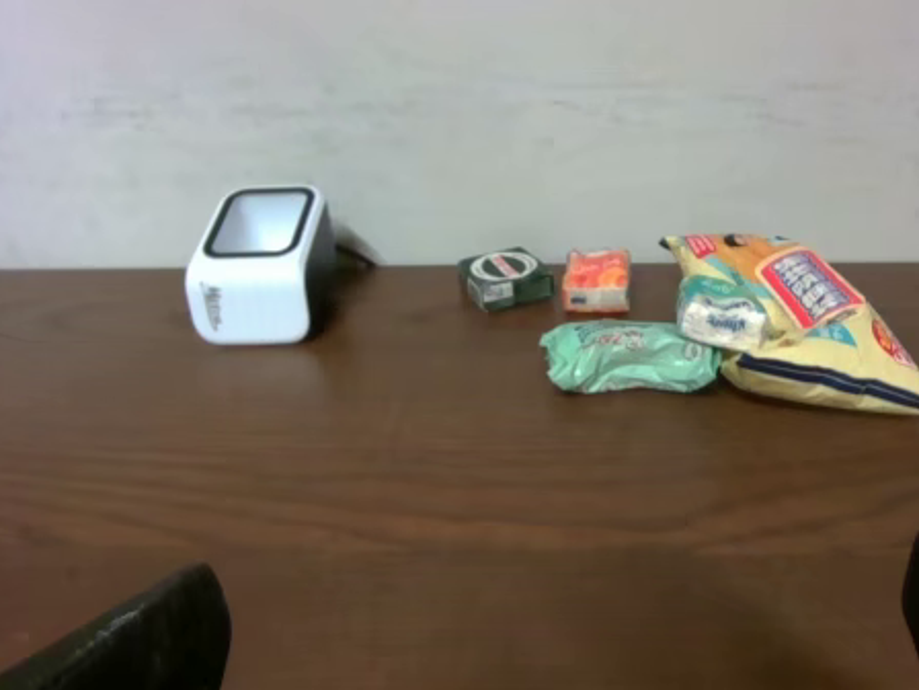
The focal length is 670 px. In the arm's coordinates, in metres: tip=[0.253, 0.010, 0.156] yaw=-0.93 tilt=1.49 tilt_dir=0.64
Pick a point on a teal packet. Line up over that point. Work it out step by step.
Teal packet: pixel (610, 356)
Going straight down, the gripper lands: below the picture
Offset right in the picture ≈ 0.035 m
Offset up in the picture ≈ 0.299 m
Picture right, in the arm's axes = (cos(yaw), sin(yaw)) = (cos(-0.93), sin(-0.93)) = (0.598, -0.802)
Picture up, in the arm's axes = (-sin(yaw), cos(yaw)) = (0.802, 0.598)
Move = offset right · picture right + offset up · picture up = 0.035 · (0.598, -0.802) + 0.299 · (0.802, 0.598) = (0.261, 0.151) m
Goal = tip + move = (0.253, 0.010) + (0.261, 0.151) = (0.514, 0.161) m
Distance to move = √(0.261² + 0.151²) = 0.302 m
Lined up before moving (within 0.02 m)? 0.302 ≥ 0.02, so no
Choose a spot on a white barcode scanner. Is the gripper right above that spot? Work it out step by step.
White barcode scanner: pixel (259, 270)
Going straight down, the gripper lands: below the picture
Offset right in the picture ≈ -0.206 m
Offset up in the picture ≈ 0.373 m
Picture right, in the arm's axes = (cos(yaw), sin(yaw)) = (cos(-0.93), sin(-0.93)) = (0.598, -0.802)
Picture up, in the arm's axes = (-sin(yaw), cos(yaw)) = (0.802, 0.598)
Move = offset right · picture right + offset up · picture up = -0.206 · (0.598, -0.802) + 0.373 · (0.802, 0.598) = (0.176, 0.388) m
Goal = tip + move = (0.253, 0.010) + (0.176, 0.388) = (0.429, 0.398) m
Distance to move = √(0.176² + 0.388²) = 0.426 m
Lined up (within 0.02 m)? 0.426 ≥ 0.02, so no
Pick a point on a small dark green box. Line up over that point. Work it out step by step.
Small dark green box: pixel (505, 278)
Going straight down, the gripper lands: below the picture
Offset right in the picture ≈ -0.038 m
Offset up in the picture ≈ 0.421 m
Picture right, in the arm's axes = (cos(yaw), sin(yaw)) = (cos(-0.93), sin(-0.93)) = (0.598, -0.802)
Picture up, in the arm's axes = (-sin(yaw), cos(yaw)) = (0.802, 0.598)
Move = offset right · picture right + offset up · picture up = -0.038 · (0.598, -0.802) + 0.421 · (0.802, 0.598) = (0.315, 0.282) m
Goal = tip + move = (0.253, 0.010) + (0.315, 0.282) = (0.568, 0.292) m
Distance to move = √(0.315² + 0.282²) = 0.423 m
Lined up before moving (within 0.02 m)? 0.423 ≥ 0.02, so no
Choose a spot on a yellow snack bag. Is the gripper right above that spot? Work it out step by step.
Yellow snack bag: pixel (829, 360)
Going straight down, the gripper lands: below the picture
Offset right in the picture ≈ 0.157 m
Offset up in the picture ≈ 0.267 m
Picture right, in the arm's axes = (cos(yaw), sin(yaw)) = (cos(-0.93), sin(-0.93)) = (0.598, -0.802)
Picture up, in the arm's axes = (-sin(yaw), cos(yaw)) = (0.802, 0.598)
Move = offset right · picture right + offset up · picture up = 0.157 · (0.598, -0.802) + 0.267 · (0.802, 0.598) = (0.308, 0.034) m
Goal = tip + move = (0.253, 0.010) + (0.308, 0.034) = (0.561, 0.044) m
Distance to move = √(0.308² + 0.034²) = 0.310 m
Lined up (within 0.02 m)? 0.310 ≥ 0.02, so no
